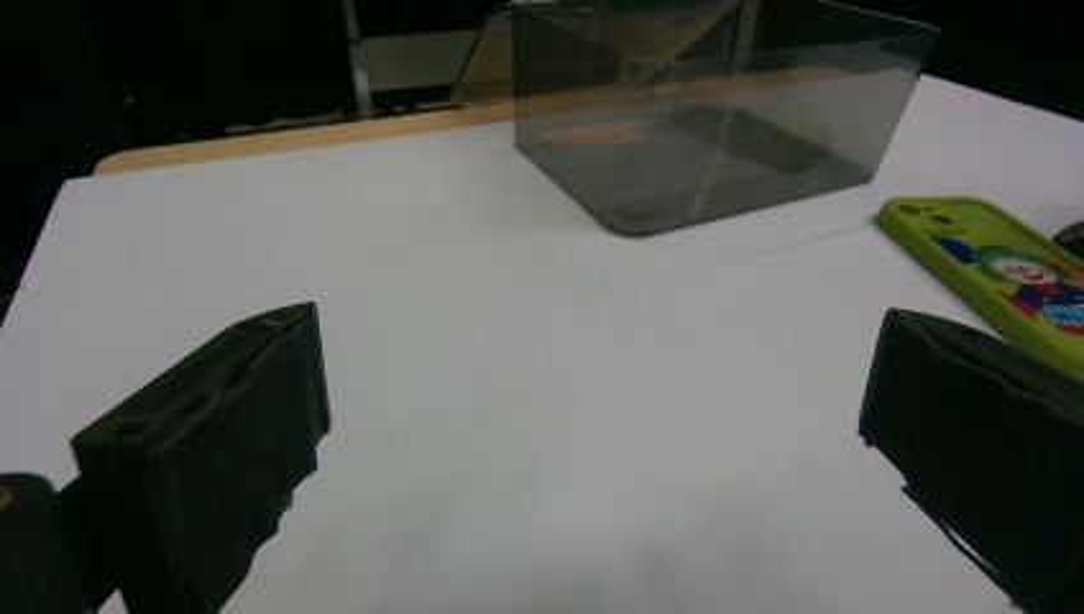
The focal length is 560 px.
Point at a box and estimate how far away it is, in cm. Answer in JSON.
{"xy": [709, 108], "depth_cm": 28.9}
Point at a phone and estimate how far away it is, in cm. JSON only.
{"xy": [1013, 275], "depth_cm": 28.9}
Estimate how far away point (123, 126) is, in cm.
120.5
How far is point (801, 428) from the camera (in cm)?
21.8
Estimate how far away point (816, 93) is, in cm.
31.7
